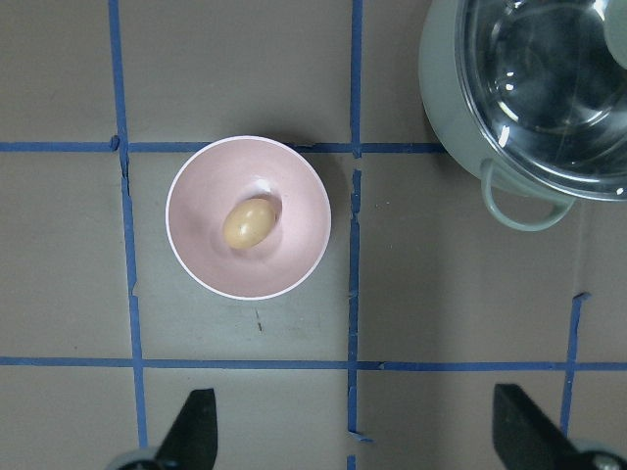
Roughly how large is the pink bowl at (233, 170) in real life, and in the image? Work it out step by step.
True size ~ 14.3 cm
Edges: (166, 217), (330, 217)
Size in the image = 330 - 166 = 164 px
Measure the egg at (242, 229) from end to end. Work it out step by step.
True size ~ 5.5 cm
Edges: (228, 244), (269, 203)
Size in the image = sqrt((269 - 228)**2 + (244 - 203)**2) = 58 px
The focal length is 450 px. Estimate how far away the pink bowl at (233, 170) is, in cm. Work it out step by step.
Depth = focal length * true size / size in the image = 450 * 14.3 / 164 = 39.2 cm
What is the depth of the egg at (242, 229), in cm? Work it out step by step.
Depth = focal length * true size / size in the image = 450 * 5.5 / 58 = 42.7 cm
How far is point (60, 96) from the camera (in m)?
0.436
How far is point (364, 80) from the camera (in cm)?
42.9
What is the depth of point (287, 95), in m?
0.433
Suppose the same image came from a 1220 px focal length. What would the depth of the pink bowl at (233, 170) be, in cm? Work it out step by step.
Depth = focal length * true size / size in the image = 1220 * 14.3 / 164 = 106.4 cm
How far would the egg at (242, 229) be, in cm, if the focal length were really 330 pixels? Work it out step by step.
Depth = focal length * true size / size in the image = 330 * 5.5 / 58 = 31.3 cm
